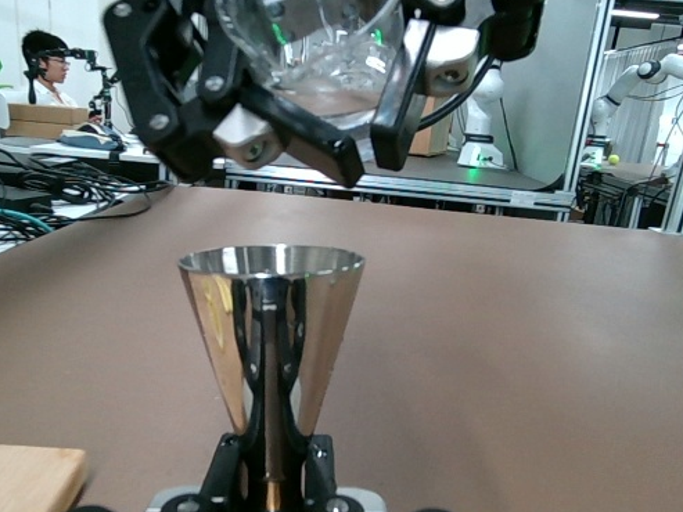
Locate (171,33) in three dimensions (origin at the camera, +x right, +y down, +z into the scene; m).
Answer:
(-0.070, -0.091, 0.216)

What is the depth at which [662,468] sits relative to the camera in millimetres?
364

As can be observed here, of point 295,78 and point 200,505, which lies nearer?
point 200,505

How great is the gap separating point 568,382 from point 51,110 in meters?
2.370

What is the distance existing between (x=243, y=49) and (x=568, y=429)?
0.350m

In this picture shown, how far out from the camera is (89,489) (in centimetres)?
28.1

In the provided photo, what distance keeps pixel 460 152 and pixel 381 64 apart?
2.422 meters

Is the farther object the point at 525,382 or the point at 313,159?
the point at 525,382

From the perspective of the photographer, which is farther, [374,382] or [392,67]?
[374,382]

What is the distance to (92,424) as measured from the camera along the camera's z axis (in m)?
0.337

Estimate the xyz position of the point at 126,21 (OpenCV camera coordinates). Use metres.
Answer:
(-0.087, -0.095, 0.212)

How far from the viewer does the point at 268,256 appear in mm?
149

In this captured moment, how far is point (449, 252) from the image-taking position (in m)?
0.887

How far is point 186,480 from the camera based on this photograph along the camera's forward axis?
11.73 inches

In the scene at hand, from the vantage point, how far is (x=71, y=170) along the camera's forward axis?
3.542 ft

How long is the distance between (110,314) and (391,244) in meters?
0.505

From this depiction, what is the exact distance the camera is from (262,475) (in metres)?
0.129

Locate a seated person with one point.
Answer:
(43,64)
